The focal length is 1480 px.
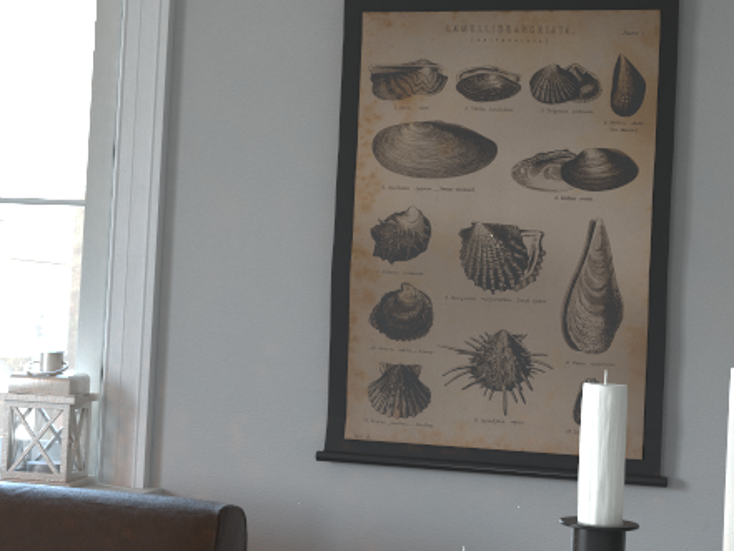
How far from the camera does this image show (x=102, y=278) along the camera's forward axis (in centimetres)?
363

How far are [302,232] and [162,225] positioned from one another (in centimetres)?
35

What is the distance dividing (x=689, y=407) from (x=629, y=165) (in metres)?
0.54

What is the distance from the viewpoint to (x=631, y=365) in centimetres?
324

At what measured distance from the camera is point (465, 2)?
335cm

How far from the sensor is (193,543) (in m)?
2.88

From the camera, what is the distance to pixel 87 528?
2.92m

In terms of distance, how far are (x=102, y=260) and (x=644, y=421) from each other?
1370 mm

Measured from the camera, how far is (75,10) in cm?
369

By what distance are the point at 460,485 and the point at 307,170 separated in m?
0.81

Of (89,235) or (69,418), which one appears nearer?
(69,418)

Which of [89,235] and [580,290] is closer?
[580,290]

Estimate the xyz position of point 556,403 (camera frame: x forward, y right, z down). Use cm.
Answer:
(328, 42, 28)

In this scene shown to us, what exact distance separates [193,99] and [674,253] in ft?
3.92

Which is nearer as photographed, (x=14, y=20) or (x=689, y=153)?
(x=689, y=153)

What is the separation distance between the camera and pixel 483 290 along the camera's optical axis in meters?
3.32

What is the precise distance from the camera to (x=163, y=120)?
11.6 ft

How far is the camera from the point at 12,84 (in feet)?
12.2

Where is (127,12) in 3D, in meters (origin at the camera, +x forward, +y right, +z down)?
(3.59, -0.59, -0.64)

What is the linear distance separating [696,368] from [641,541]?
0.40 m

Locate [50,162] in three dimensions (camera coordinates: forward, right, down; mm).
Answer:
(3686, -795, -284)
